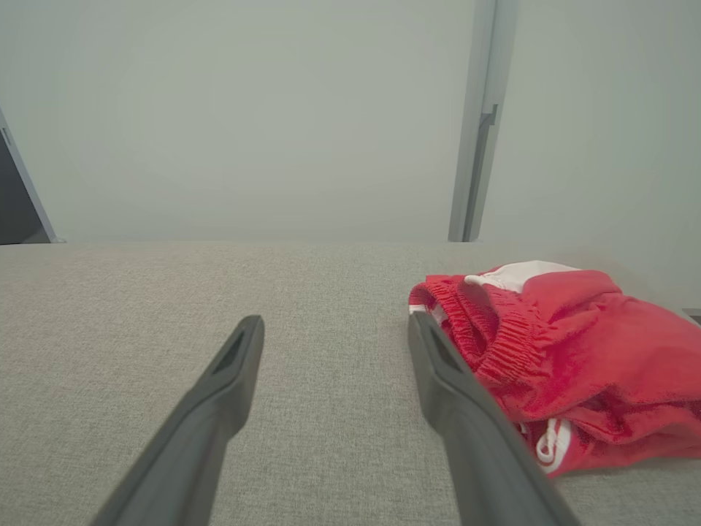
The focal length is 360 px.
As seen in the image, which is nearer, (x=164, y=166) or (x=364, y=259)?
(x=364, y=259)

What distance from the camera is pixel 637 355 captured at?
20.4 centimetres

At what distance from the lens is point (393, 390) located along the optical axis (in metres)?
0.249

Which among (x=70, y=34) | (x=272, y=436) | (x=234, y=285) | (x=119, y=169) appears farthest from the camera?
(x=119, y=169)

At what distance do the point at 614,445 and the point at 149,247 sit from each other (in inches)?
20.20

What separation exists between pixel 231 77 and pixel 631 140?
2.362ft

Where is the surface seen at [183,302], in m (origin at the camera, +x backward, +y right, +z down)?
(-0.341, -0.163, 0.039)

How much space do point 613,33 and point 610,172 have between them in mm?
229

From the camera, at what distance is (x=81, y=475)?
0.200 m

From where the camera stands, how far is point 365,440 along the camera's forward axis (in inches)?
8.63

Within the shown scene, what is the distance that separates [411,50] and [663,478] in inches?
25.03

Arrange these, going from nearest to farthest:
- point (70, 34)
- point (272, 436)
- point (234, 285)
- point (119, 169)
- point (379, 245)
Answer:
point (272, 436), point (234, 285), point (379, 245), point (70, 34), point (119, 169)

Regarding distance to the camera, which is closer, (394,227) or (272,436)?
(272,436)

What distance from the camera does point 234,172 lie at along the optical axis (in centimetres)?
72.3

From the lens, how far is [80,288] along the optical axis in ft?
1.245

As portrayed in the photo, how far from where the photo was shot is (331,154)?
0.700 meters

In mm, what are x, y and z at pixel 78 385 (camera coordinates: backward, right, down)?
(-254, -204, 92)

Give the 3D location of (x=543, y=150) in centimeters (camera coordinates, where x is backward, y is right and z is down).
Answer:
(-66.7, 35.0, -20.5)

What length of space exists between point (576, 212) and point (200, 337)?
72.0 cm

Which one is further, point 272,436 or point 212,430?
point 272,436

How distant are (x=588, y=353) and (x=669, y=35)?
2.148ft

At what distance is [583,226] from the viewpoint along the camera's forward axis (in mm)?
726

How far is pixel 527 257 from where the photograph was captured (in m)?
0.417
